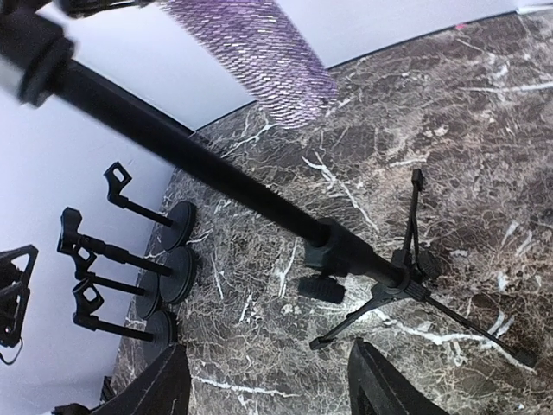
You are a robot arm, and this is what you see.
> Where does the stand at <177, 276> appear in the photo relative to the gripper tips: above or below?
above
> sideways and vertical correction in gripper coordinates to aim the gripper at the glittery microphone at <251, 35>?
left by 0.8 cm, then up by 10.6 cm
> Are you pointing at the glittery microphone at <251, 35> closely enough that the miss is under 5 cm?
nope
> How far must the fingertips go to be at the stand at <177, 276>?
43.3 cm
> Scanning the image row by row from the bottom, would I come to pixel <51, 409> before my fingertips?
yep
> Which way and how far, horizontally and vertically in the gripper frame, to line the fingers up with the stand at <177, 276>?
left by 16.0 cm, then down by 23.0 cm
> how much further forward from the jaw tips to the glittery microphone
7.1 cm
